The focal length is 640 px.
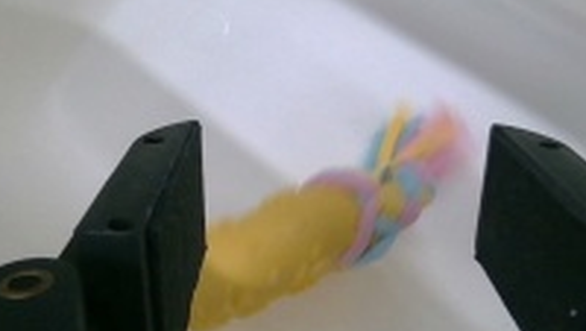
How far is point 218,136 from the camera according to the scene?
0.249 m

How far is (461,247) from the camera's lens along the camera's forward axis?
0.220m

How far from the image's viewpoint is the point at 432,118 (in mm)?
234

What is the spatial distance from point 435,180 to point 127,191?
0.162m

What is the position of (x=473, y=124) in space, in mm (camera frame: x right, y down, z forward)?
(65, -15, 231)

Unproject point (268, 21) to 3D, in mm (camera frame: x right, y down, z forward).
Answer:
(-10, -58, 257)

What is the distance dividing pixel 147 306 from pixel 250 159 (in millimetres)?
170

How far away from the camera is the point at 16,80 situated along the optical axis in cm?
23.8

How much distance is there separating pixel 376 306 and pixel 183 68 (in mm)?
121

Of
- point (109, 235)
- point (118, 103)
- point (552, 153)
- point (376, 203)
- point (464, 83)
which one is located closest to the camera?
point (109, 235)

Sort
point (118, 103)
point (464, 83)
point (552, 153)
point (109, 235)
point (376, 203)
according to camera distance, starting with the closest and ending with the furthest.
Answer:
1. point (109, 235)
2. point (552, 153)
3. point (376, 203)
4. point (464, 83)
5. point (118, 103)

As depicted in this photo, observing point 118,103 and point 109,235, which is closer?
point 109,235

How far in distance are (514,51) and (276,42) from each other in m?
0.090

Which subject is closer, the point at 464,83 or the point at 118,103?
the point at 464,83

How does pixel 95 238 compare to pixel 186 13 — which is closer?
pixel 95 238

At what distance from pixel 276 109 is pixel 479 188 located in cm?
8.1

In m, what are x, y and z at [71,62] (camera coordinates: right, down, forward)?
(-0.090, -0.042, 0.258)

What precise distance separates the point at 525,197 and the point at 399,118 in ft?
0.488

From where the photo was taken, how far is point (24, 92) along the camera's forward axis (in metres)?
0.243

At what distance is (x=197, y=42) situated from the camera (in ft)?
0.856

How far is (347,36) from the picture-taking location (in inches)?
9.80

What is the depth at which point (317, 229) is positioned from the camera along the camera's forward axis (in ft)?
0.642

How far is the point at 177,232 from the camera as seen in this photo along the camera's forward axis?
86 mm
